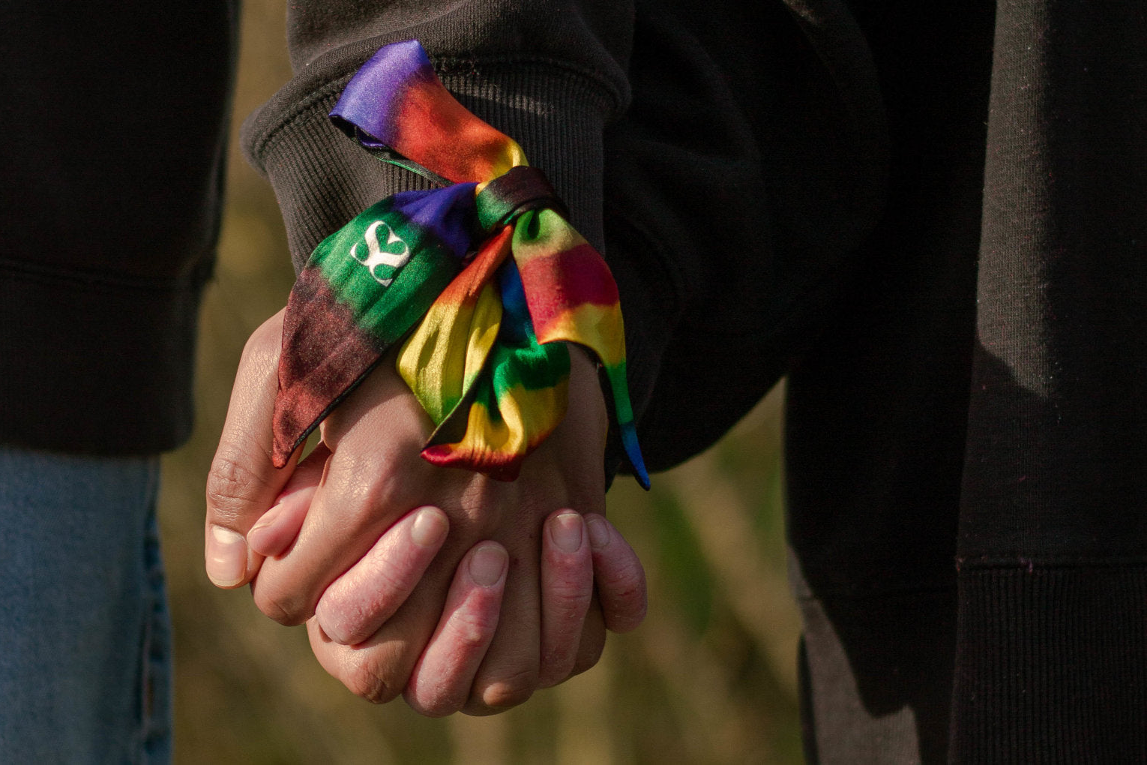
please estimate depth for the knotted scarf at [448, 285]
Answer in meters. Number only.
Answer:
0.434
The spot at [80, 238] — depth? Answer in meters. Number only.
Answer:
0.543
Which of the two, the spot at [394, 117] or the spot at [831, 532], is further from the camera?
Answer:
spot at [831, 532]
